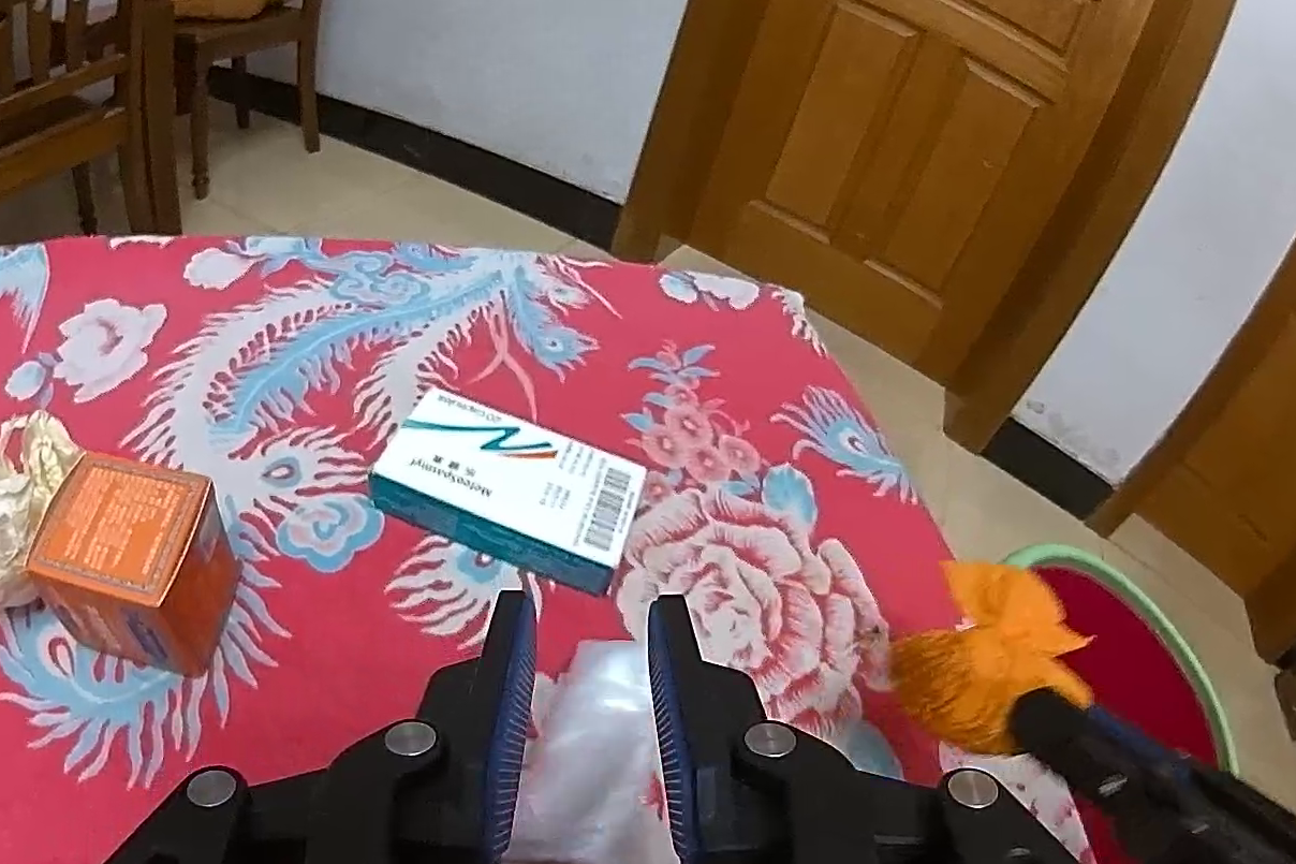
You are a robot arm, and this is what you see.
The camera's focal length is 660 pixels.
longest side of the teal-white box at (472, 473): 89 mm
